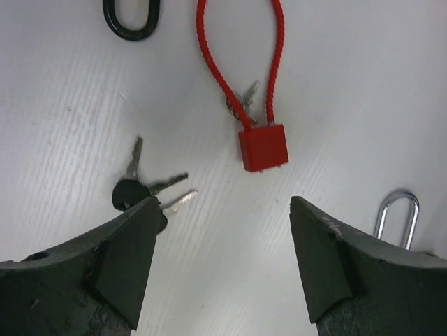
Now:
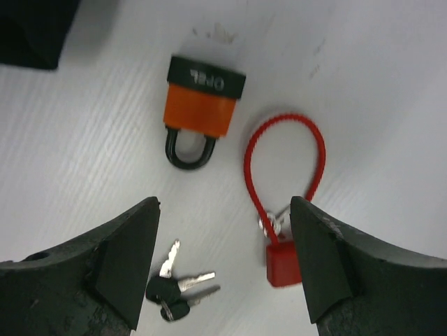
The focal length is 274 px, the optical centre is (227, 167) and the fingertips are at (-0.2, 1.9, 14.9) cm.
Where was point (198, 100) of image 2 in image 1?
out of view
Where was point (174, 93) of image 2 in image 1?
out of view
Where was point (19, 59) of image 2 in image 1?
out of view
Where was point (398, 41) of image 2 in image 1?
out of view
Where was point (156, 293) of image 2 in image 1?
[124, 201]
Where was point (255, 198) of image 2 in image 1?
[219, 77]
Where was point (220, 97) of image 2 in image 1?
out of view
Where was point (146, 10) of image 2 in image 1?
out of view
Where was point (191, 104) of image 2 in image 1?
out of view
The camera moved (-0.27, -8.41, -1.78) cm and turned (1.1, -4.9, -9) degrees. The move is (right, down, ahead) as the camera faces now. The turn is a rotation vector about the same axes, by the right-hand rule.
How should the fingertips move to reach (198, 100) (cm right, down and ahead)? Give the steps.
Same point in image 1: out of view, so can't triangulate
Estimated depth ≈ 16.6 cm
Right of the camera = (x - centre x) * depth / focal length = (198 - 227) * 16.6 / 274 = -1.8 cm
Down from the camera = (y - centre y) * depth / focal length = (100 - 167) * 16.6 / 274 = -4.1 cm
Offset = (right, down, depth) - fingertips = (-1.8, -4.1, 16.6) - (-0.2, 1.9, 14.9) = (-1.6, -6.0, 1.7) cm
Between the fingers? no
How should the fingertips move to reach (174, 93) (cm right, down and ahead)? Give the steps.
Same point in image 1: out of view, so can't triangulate
Estimated depth ≈ 16.3 cm
Right of the camera = (x - centre x) * depth / focal length = (174 - 227) * 16.3 / 274 = -3.2 cm
Down from the camera = (y - centre y) * depth / focal length = (93 - 167) * 16.3 / 274 = -4.4 cm
Offset = (right, down, depth) - fingertips = (-3.2, -4.4, 16.3) - (-0.2, 1.9, 14.9) = (-3.0, -6.3, 1.4) cm
Between the fingers? no
